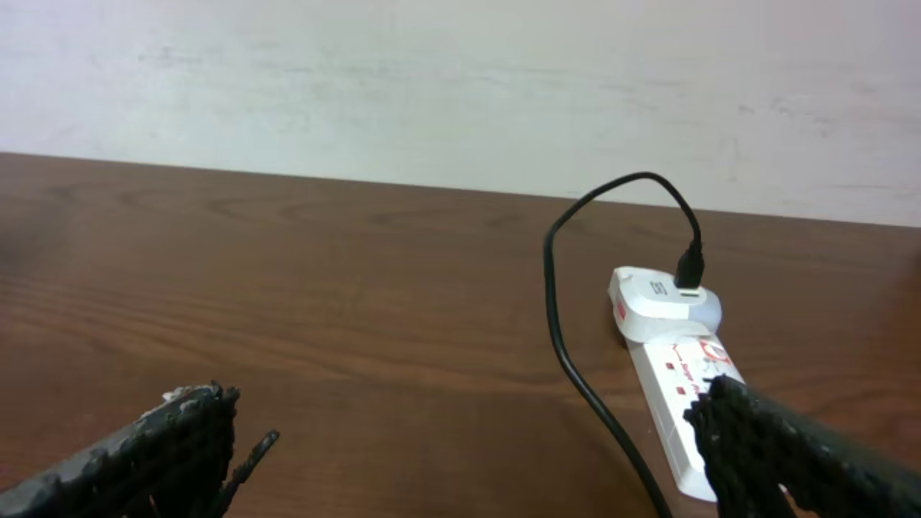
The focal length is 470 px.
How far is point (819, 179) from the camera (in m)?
0.574
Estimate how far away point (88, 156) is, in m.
0.630
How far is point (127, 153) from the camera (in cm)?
62.4
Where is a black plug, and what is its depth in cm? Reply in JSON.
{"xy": [688, 275], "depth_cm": 33.6}
